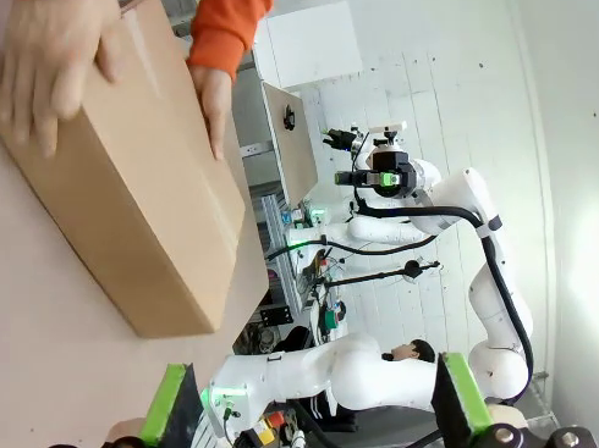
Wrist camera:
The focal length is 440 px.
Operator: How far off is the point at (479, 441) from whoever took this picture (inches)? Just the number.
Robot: 3.6
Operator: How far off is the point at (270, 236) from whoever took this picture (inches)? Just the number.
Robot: 80.0
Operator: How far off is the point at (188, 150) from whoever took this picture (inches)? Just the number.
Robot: 19.9
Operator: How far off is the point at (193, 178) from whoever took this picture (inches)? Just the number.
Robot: 20.0
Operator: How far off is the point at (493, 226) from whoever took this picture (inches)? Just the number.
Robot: 32.9
